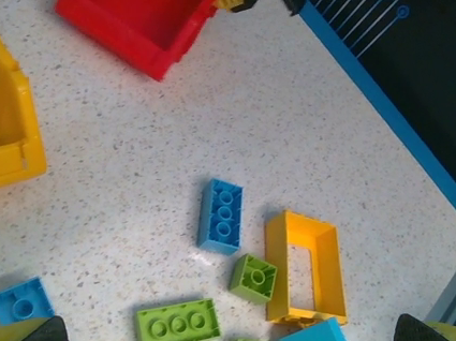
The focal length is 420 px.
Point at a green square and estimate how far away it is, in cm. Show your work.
Position in the image: (253, 277)
Opposite edges: (233, 272), (273, 285)
Size in pixels = √((273 - 233)² + (285 - 272)²) = 42 px
Physical size ≈ 3.7 cm
Distance = focal length · physical size / size in pixels = 420 · 3.7 / 42 = 37.0 cm
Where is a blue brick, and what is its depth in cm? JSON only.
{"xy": [23, 301], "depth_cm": 27.0}
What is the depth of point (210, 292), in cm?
35.6
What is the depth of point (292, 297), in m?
0.391
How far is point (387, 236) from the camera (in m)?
0.492
